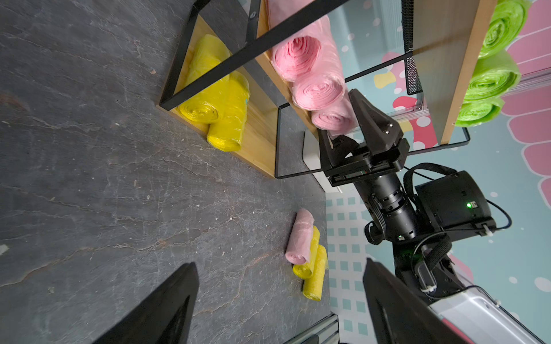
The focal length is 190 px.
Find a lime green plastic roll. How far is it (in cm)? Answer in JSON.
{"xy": [502, 39], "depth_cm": 18.7}
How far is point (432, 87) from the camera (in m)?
0.288
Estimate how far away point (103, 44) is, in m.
0.220
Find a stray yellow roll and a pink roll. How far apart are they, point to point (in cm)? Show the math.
Stray yellow roll: at (312, 287), depth ~ 49.2 cm
Pink roll: at (297, 254), depth ~ 44.9 cm
Gap in the image plane ~ 10.6 cm
Depth gap = 49.2 - 44.9 = 4.3 cm
Straight-line distance = sqrt(gap in the image plane**2 + depth gap**2) = sqrt(10.6**2 + 4.3**2) = 11.4 cm
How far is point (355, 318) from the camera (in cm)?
66.0
